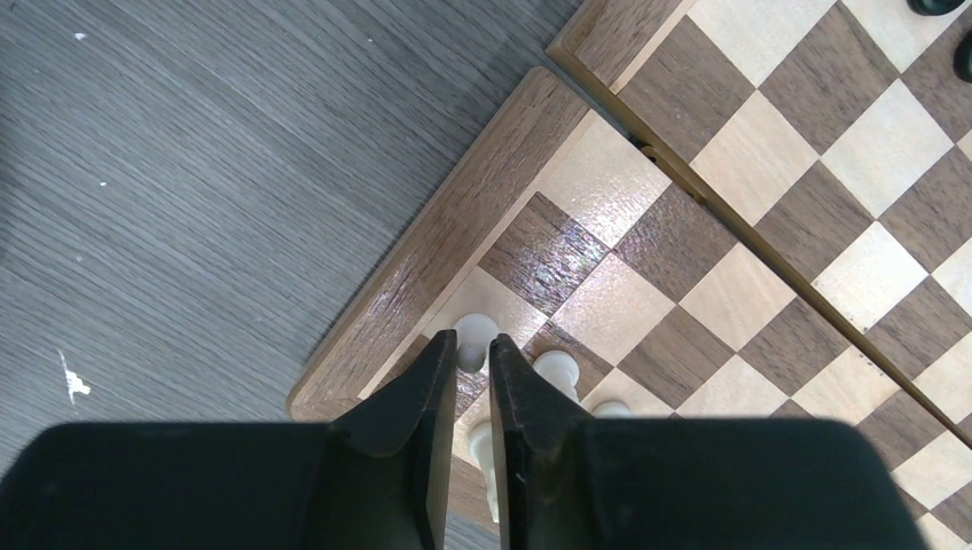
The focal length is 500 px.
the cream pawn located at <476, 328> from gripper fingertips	0.9 centimeters
